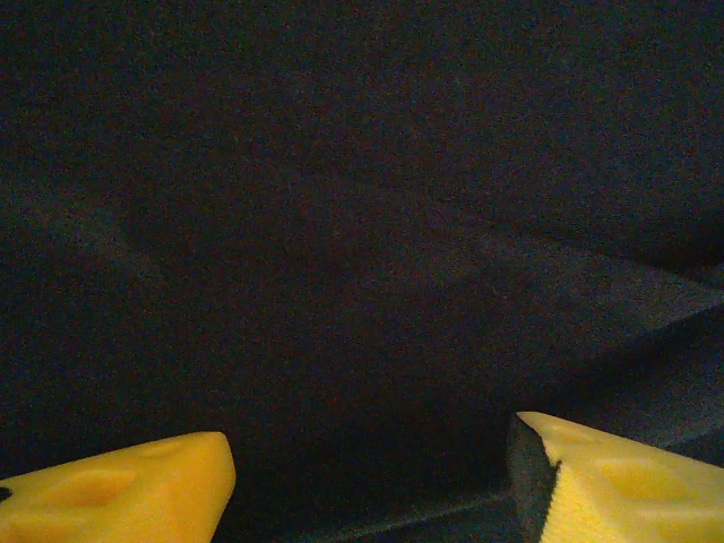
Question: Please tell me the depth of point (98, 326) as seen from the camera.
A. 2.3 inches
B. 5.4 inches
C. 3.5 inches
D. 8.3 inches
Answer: C

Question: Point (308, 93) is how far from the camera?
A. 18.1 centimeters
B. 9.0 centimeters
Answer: B

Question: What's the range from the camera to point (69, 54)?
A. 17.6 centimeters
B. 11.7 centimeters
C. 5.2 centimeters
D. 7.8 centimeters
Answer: D

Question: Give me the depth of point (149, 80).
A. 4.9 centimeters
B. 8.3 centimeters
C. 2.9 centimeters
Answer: B

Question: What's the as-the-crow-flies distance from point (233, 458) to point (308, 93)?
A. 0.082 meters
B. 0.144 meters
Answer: A

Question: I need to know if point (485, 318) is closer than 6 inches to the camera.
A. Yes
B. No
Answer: A

